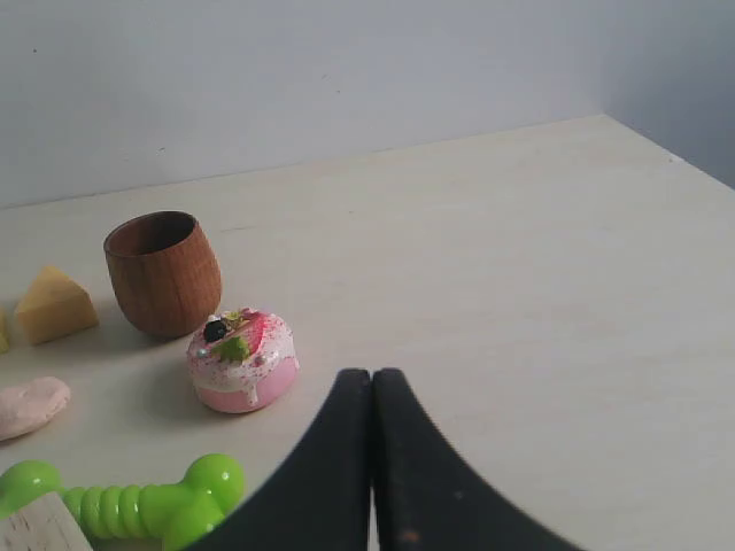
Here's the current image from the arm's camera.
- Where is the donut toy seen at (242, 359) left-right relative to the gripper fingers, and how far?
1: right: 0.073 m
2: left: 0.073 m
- 2
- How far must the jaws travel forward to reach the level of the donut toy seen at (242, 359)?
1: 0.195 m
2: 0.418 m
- 1
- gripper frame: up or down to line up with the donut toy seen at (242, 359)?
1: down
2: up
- 1
